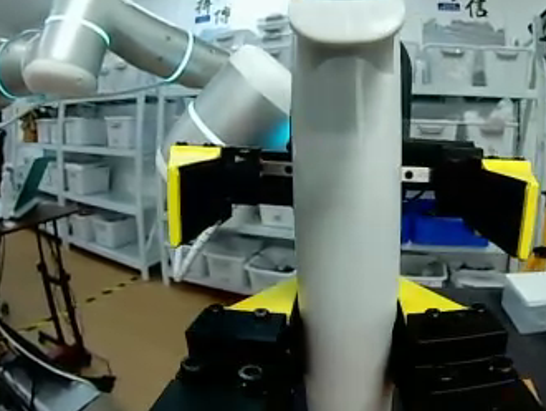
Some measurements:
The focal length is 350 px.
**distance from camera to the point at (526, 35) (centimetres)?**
169.6

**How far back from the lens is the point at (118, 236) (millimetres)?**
2813

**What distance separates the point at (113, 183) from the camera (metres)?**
3.196

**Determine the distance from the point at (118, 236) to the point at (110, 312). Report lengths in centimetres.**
96.0

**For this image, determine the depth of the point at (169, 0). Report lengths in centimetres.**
276.5

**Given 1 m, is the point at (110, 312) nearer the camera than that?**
No

